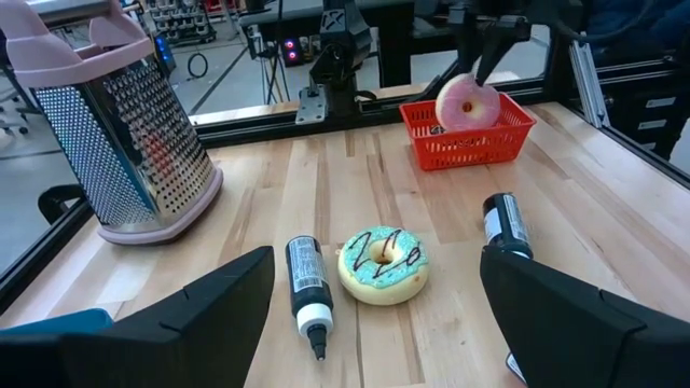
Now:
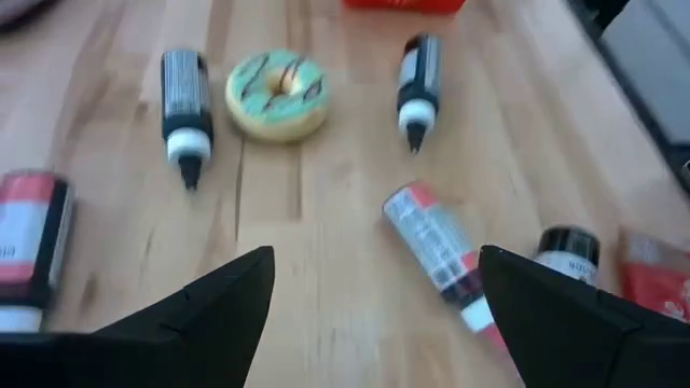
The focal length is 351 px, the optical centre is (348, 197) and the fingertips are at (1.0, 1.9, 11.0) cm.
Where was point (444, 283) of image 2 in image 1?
out of view
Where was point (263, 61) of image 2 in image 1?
[366, 238]
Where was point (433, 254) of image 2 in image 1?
out of view
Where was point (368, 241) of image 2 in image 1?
out of view
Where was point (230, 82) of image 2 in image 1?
[341, 258]
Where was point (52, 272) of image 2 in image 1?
out of view
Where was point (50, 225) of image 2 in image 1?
out of view
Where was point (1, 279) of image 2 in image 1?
out of view
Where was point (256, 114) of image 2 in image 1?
[367, 282]
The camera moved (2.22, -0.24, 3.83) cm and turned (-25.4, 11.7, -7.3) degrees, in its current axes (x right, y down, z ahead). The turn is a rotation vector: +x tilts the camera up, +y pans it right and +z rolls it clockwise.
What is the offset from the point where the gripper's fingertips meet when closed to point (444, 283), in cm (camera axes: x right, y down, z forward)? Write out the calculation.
Match in image 1: out of view, so can't triangulate
Depth by eye ≈ 20.8 cm
Right of the camera ≈ 5.8 cm
Down from the camera ≈ 5.2 cm
Offset = (right, down, depth) − fingertips = (5.8, 5.2, 20.8) − (1.0, 1.9, 11.0) = (4.8, 3.3, 9.8) cm
Between the fingers? no
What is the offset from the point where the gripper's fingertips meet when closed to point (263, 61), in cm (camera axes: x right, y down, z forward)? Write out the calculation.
Match in image 1: (366, 238)
Lens distortion: small
Without the rotation = (366, 238) rotated by (25.4, -11.7, 7.3) degrees = (297, 75)
Parallax in x = 297 − 263 = 34 px
Pixels from centre = 297 − 348 = -51 px
Depth = (focal length × move right − pixels from centre × move ahead) ÷ parallax = (351 × 2.22 − (-51) × 3.83) ÷ 34 = (779.22 − (-195.33)) ÷ 34 = 974.55 ÷ 34 = 28.7 cm
Right of the camera = (x − centre x) × depth ÷ focal length = (263 − 348) × 28.7 ÷ 351 = -7.0 cm
Down from the camera = (y − centre y) × depth ÷ focal length = (61 − 197) × 28.7 ÷ 351 = -11.1 cm
Offset = (right, down, depth) − fingertips = (-7.0, -11.1, 28.7) − (1.0, 1.9, 11.0) = (-8.0, -13.0, 17.7) cm
Between the fingers? no
